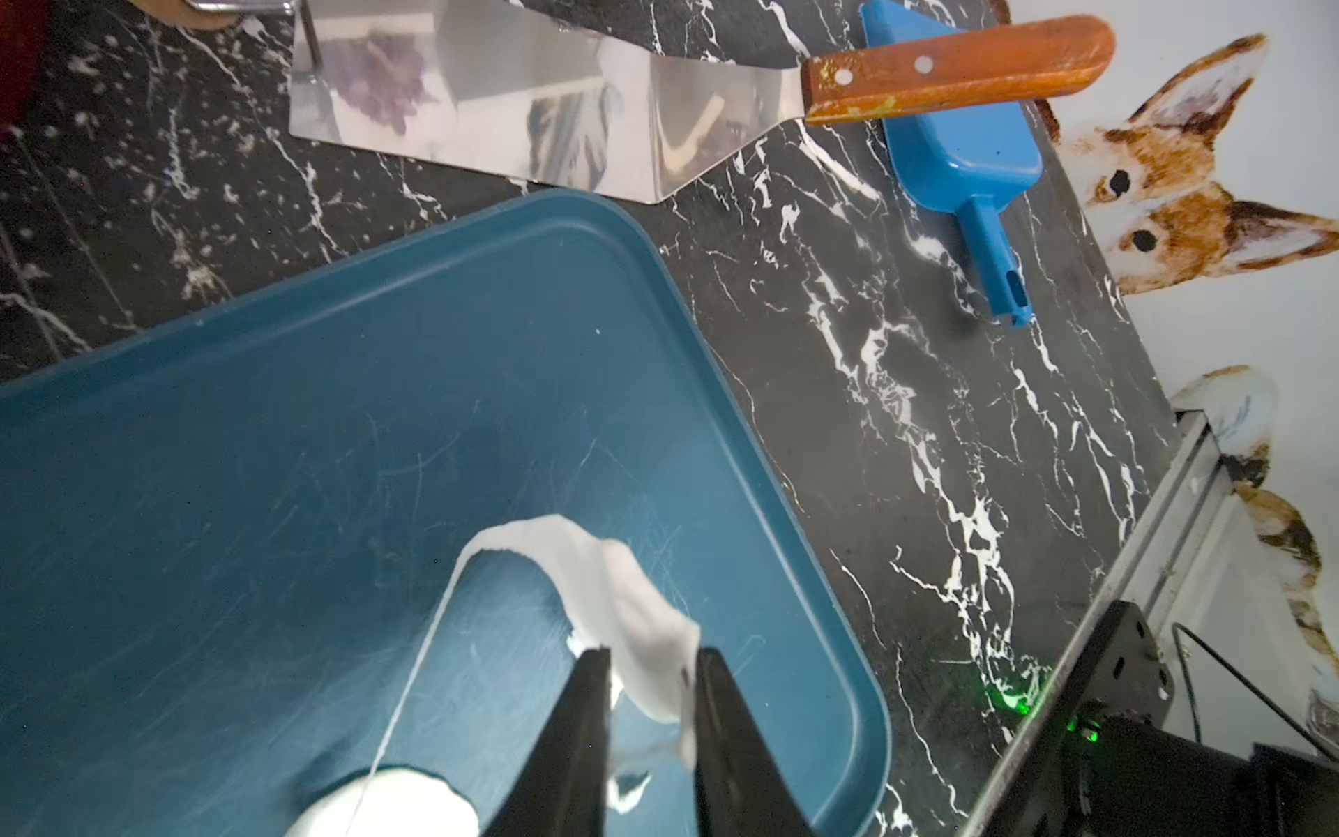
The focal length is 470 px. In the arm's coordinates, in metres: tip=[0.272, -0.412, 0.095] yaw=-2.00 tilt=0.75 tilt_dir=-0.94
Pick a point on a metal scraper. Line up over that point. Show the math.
Metal scraper: pixel (481, 85)
Going straight down, the gripper lands at: (655, 673)
Gap right in the image ~ -0.038 m
Gap up in the image ~ 0.177 m
Image right, in the arm's axes = (cos(yaw), sin(yaw)) = (cos(-2.00), sin(-2.00)) = (-0.416, -0.909)
Image up, in the arm's axes = (-sin(yaw), cos(yaw)) = (0.909, -0.416)
Move = gap right * image right + gap up * image up = -0.038 * (-0.416, -0.909) + 0.177 * (0.909, -0.416) = (0.177, -0.039) m
Target = tip + move = (0.272, -0.412) + (0.177, -0.039) = (0.449, -0.451) m
Length of the move = sqrt(0.177**2 + (-0.039)**2) = 0.181 m
Lined up to begin with (within 0.02 m)? 0.181 >= 0.02, so no
